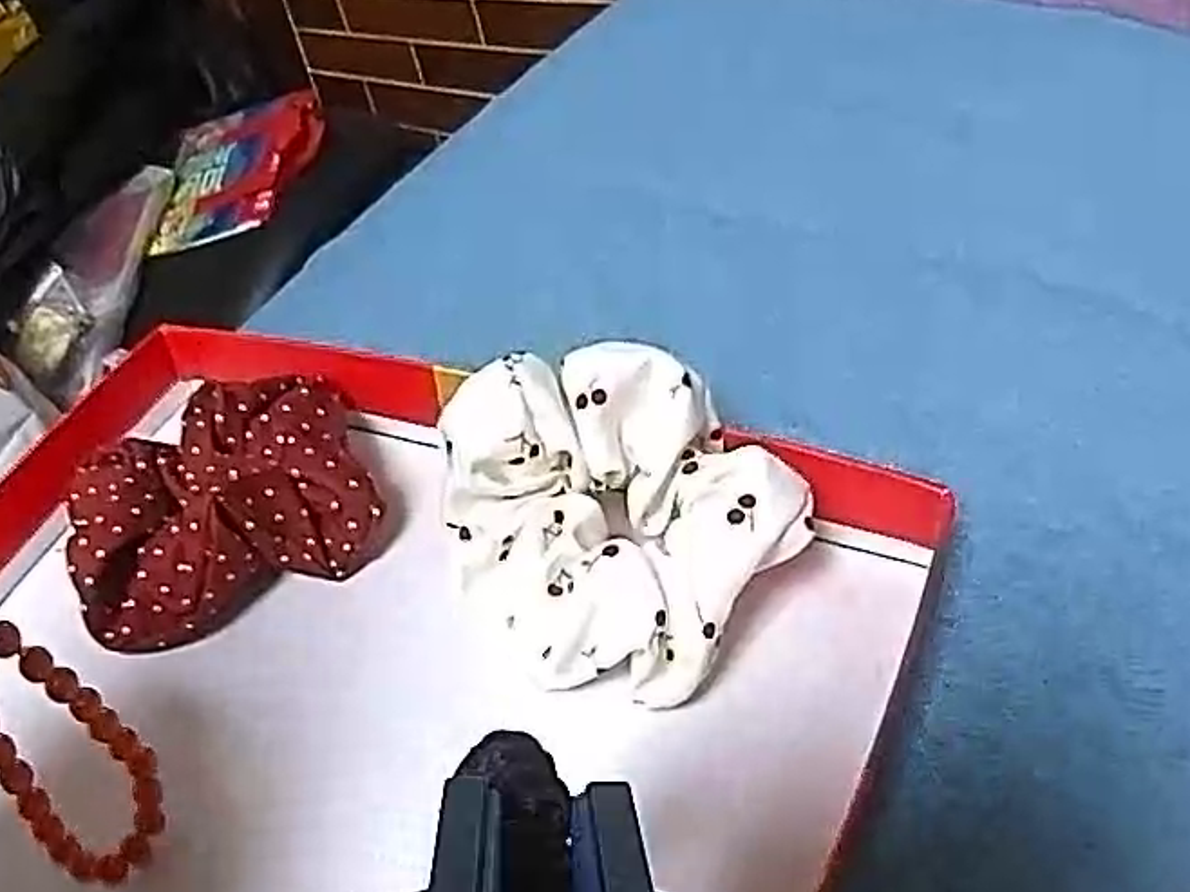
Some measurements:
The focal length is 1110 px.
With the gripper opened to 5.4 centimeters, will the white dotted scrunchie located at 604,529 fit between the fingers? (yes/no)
No.
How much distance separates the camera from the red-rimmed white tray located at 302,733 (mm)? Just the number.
271
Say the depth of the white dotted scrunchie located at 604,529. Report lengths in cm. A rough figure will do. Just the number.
26
